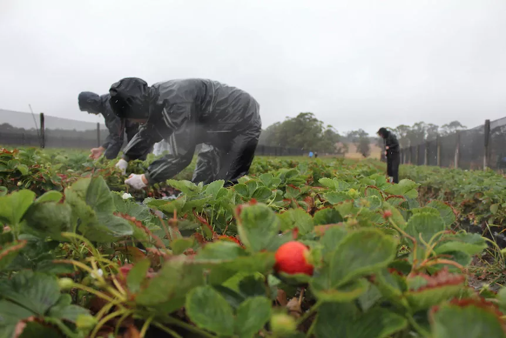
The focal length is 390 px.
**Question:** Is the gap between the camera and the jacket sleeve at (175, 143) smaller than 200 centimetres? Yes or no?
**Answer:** No

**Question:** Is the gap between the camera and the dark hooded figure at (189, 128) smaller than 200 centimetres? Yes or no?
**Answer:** No

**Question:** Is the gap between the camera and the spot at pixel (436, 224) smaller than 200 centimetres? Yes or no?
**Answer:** Yes

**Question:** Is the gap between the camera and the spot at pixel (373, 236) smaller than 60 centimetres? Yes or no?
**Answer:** No

